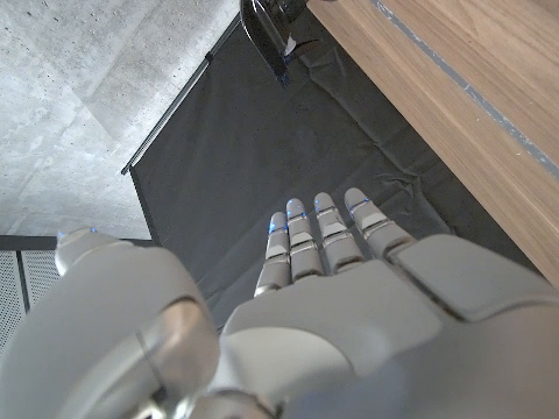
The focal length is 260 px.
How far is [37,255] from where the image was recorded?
3.841 feet

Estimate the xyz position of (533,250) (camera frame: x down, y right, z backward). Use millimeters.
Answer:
(64, 421, -453)

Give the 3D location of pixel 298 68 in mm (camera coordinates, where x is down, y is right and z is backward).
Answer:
(-389, 55, -792)

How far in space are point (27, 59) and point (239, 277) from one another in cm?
85.0

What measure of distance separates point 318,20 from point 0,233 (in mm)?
1530

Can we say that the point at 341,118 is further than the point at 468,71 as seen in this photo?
Yes

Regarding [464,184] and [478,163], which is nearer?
[478,163]

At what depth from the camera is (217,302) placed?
81.1 centimetres

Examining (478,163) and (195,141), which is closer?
(478,163)

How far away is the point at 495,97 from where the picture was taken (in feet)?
1.027

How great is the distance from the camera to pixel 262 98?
32.94 inches

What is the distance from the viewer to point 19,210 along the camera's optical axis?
3.475 feet

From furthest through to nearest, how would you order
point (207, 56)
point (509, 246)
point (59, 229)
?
point (59, 229) > point (207, 56) > point (509, 246)

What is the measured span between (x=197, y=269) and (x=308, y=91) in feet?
2.060

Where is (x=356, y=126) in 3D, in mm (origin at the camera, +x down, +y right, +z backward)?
(-198, 199, -690)

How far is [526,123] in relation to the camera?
0.296 m

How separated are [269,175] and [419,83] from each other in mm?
439

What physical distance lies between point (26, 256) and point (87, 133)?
66.0 cm

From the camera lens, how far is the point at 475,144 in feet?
1.364

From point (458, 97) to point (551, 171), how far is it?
0.138 metres

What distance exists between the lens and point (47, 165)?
98.5 cm

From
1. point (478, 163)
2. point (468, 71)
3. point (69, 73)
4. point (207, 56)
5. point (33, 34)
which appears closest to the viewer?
point (468, 71)

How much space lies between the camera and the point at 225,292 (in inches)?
31.60
